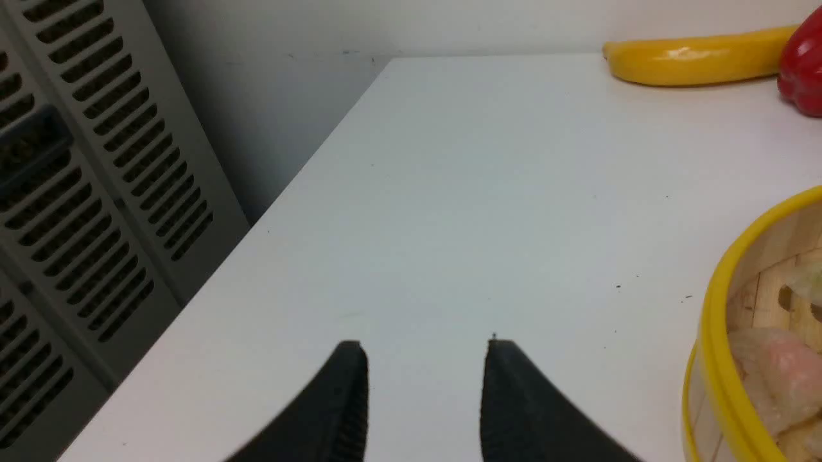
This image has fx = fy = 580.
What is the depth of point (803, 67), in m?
0.39
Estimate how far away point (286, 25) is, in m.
0.64
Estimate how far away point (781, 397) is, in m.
0.22
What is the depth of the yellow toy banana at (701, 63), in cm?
44.4
